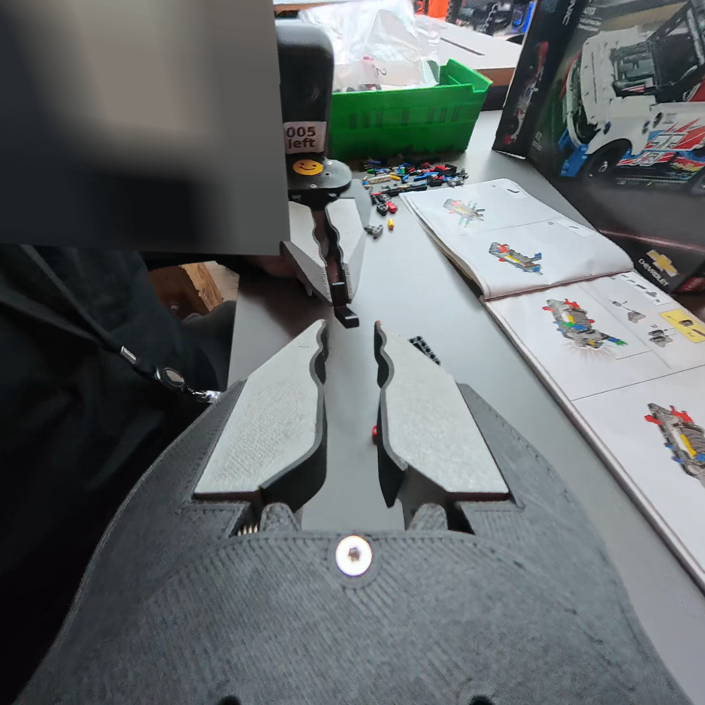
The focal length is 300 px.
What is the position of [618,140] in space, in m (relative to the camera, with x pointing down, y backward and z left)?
(-0.266, -0.372, -0.334)

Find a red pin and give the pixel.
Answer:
[375,431]

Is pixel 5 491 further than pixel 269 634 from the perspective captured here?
Yes

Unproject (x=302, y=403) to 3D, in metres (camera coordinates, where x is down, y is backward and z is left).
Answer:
(0.015, -0.087, 0.015)

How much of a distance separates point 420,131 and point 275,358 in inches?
24.19

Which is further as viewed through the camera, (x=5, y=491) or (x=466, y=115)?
(x=466, y=115)

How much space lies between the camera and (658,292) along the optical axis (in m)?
0.324

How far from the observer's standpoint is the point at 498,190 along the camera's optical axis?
1.585 feet

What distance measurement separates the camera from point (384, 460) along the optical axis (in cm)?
7.5

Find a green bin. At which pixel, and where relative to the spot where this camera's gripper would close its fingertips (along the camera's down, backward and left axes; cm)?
[400, 114], offset (-39.9, -36.1, -8.4)

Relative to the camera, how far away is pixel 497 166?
0.537 meters

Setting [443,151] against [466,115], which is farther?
[443,151]

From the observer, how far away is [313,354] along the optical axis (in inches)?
4.26

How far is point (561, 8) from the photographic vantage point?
0.420 meters

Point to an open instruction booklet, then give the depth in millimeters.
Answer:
(534,244), 381 millimeters

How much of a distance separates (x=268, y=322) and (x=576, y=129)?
52.3 centimetres

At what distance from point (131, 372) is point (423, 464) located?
27.8cm

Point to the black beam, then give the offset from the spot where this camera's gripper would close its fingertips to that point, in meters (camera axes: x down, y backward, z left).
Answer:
(346, 315), offset (-0.009, -0.034, 0.003)

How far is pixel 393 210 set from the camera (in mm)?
446

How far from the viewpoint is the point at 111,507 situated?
0.747 feet

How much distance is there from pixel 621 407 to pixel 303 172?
331mm
